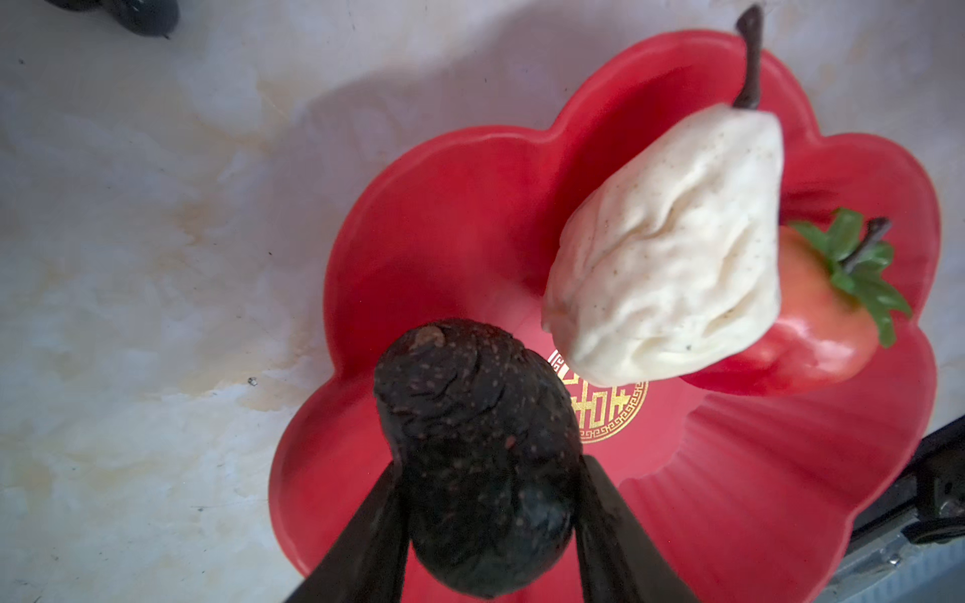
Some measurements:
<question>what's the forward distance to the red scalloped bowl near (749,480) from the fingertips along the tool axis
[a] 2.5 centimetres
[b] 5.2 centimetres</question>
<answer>b</answer>
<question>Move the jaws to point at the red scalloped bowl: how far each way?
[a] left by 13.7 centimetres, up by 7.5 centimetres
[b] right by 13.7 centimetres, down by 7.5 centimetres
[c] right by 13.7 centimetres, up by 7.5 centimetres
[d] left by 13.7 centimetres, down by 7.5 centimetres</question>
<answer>b</answer>
